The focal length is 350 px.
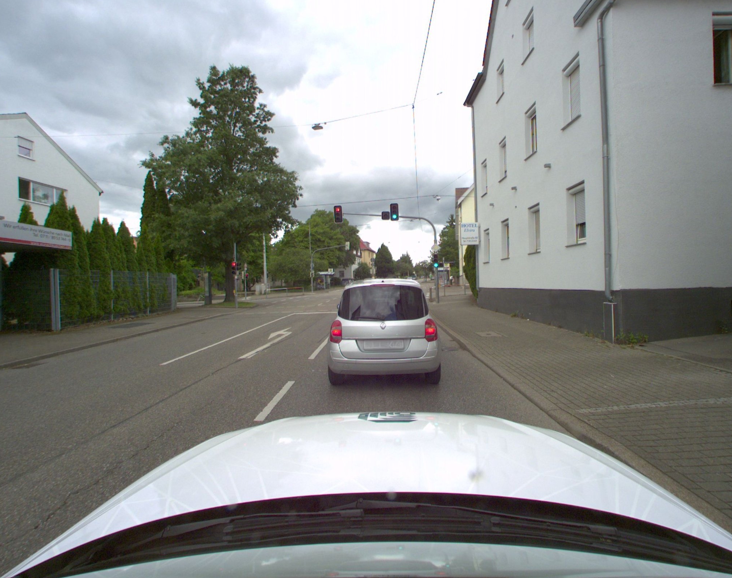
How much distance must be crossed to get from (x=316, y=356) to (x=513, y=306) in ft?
26.0

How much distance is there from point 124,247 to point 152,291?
2.52 metres

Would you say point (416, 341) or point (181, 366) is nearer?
point (416, 341)

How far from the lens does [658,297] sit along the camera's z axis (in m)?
6.70

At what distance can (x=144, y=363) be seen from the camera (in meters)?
7.49

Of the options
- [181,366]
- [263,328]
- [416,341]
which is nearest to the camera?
[416,341]

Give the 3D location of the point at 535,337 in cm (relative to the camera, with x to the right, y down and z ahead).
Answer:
(387, 110, 786)

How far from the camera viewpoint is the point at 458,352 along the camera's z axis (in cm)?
732

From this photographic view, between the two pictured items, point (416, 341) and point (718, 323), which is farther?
point (718, 323)

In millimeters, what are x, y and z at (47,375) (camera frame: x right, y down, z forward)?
(-5946, 1592, 6928)

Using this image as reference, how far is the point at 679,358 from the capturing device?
5.37 m

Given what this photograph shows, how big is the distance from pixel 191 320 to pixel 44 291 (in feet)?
15.7

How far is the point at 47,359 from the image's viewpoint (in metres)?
8.76

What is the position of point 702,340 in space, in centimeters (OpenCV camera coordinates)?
(629, 95, 630)

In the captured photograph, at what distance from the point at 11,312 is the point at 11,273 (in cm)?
136

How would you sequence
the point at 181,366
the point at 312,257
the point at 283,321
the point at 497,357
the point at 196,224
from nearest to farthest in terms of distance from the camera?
the point at 497,357, the point at 181,366, the point at 283,321, the point at 196,224, the point at 312,257

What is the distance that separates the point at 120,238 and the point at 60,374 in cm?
1131

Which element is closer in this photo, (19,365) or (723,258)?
(723,258)

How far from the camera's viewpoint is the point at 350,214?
2178 cm

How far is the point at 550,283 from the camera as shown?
31.0 feet

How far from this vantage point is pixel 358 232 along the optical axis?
2770 inches

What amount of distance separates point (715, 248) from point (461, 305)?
11.6 m

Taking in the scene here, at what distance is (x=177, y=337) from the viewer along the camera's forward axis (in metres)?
11.4
